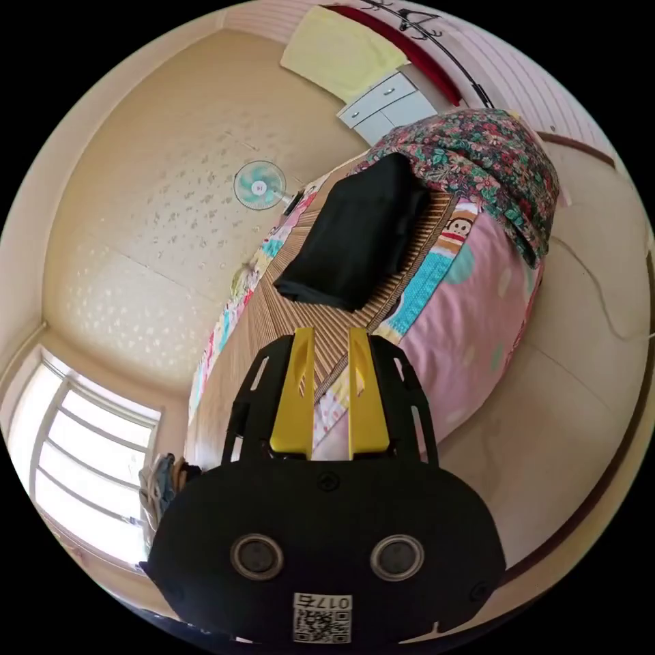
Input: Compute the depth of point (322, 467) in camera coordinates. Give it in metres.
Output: roughly 0.047 metres
